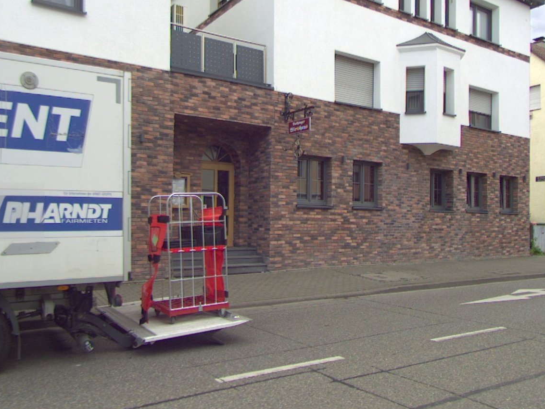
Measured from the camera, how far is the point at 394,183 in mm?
14269

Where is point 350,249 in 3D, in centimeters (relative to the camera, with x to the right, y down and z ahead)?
(212, 118, 1321)

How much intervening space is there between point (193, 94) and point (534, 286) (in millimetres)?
8464

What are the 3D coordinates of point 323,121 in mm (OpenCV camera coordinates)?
(1320, -2106, 12594)

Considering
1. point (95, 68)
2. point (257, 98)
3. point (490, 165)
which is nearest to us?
point (95, 68)

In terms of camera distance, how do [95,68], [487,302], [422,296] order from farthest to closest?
1. [422,296]
2. [487,302]
3. [95,68]

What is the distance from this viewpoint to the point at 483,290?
9968 mm

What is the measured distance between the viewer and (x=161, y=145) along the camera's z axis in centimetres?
993

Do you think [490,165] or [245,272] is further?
[490,165]

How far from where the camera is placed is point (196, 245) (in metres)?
6.02

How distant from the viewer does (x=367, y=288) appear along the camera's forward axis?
1001 centimetres

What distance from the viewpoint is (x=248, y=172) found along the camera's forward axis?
1224cm

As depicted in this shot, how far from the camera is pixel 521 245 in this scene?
718 inches

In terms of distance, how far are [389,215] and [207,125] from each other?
19.7 feet

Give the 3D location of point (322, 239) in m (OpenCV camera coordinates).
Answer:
(1.30, 0.88, 12.58)

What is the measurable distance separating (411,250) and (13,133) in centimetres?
1248

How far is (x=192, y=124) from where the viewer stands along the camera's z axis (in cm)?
1147

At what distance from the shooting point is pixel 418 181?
14.9 m

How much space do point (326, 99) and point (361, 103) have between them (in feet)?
4.03

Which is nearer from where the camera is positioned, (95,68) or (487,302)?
(95,68)

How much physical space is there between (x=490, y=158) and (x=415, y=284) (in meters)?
8.35

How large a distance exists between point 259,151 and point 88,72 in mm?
7192
